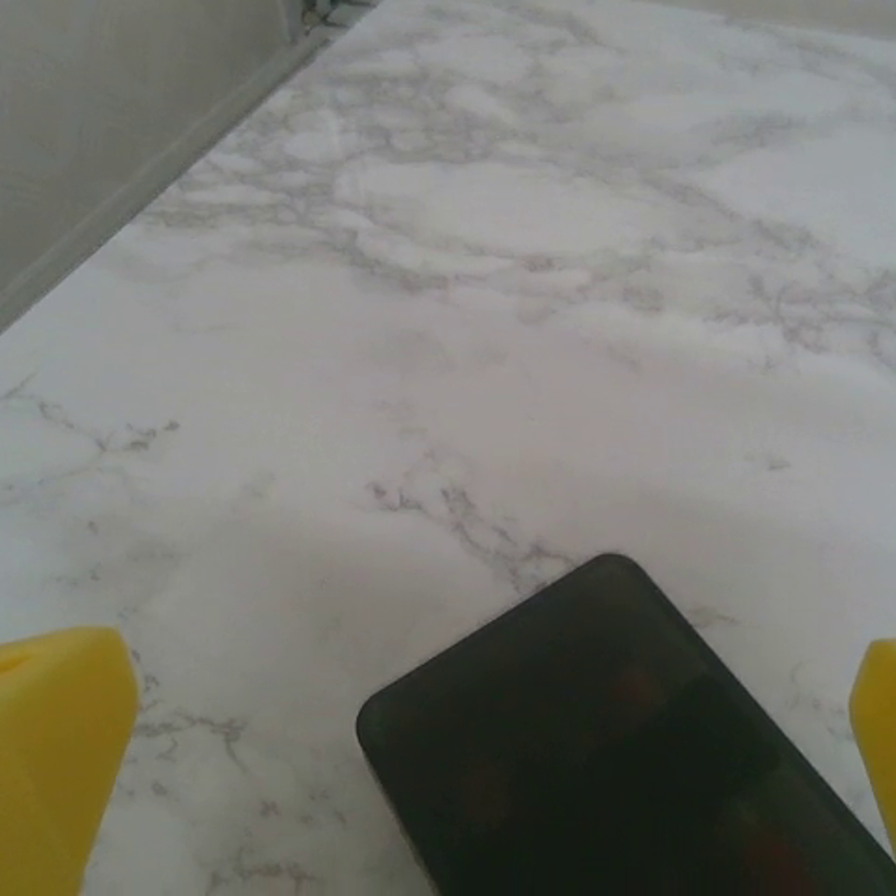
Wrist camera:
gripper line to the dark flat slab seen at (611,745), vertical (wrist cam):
Down by 3.9 centimetres
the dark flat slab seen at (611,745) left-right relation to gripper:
Right
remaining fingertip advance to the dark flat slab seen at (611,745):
2.0 centimetres
